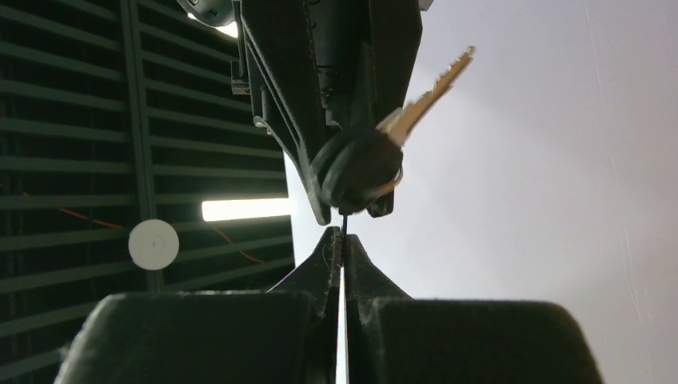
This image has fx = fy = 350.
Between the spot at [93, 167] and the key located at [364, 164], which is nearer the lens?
It's the key located at [364, 164].
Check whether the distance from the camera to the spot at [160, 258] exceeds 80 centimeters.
yes
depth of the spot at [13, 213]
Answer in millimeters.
The depth is 1467 millimeters.
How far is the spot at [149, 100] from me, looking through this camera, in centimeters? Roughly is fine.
Looks like 197 centimeters.
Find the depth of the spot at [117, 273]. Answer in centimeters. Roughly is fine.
Depth: 172 centimeters.
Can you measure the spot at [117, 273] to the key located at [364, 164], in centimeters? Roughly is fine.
Straight line: 202 centimeters.
